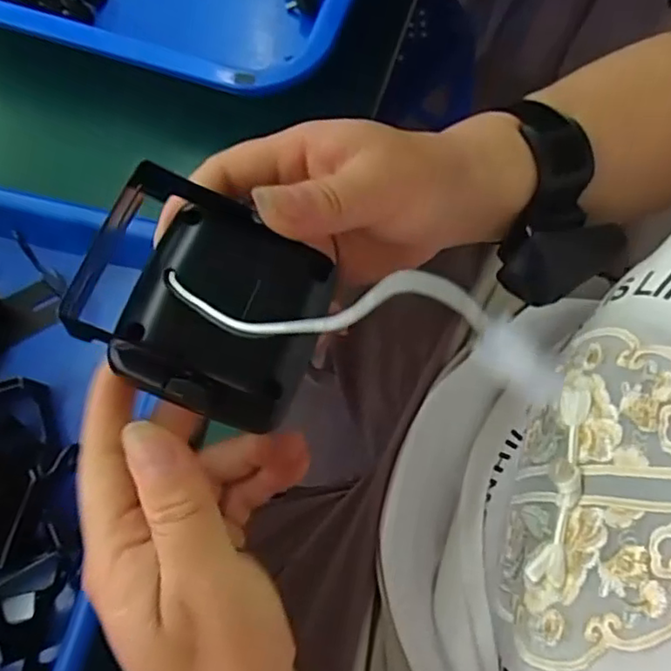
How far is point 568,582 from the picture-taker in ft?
0.734

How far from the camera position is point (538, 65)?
3.716 ft

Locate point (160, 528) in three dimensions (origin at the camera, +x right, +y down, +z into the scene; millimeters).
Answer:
(-53, 59, 187)

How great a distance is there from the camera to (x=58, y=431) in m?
0.296

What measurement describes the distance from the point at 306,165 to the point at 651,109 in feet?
0.629

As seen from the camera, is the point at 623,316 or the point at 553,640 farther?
the point at 623,316

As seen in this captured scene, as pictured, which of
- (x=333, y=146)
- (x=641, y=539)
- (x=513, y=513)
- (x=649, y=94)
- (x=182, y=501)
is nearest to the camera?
(x=182, y=501)

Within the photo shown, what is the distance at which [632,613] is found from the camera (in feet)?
0.655

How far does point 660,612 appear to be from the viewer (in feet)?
0.635

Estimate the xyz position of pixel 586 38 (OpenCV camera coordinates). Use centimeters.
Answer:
(44.3, -52.3, 108.2)

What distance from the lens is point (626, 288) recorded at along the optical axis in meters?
0.270

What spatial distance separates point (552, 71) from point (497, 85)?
0.101 metres

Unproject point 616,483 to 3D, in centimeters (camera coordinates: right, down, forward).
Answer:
(10.5, 5.5, 23.0)

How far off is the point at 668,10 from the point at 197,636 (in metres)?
1.219

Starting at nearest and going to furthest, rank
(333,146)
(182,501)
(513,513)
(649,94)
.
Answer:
1. (182,501)
2. (333,146)
3. (513,513)
4. (649,94)

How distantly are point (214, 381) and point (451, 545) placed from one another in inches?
8.47

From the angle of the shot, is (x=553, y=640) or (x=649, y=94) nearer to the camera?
(x=553, y=640)

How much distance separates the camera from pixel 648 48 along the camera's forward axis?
0.329m

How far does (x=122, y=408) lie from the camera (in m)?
0.217

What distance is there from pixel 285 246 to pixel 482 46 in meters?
1.065

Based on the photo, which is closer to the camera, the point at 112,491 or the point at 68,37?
the point at 112,491

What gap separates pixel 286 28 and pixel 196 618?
0.331 metres

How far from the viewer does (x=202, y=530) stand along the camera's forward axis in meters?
0.190
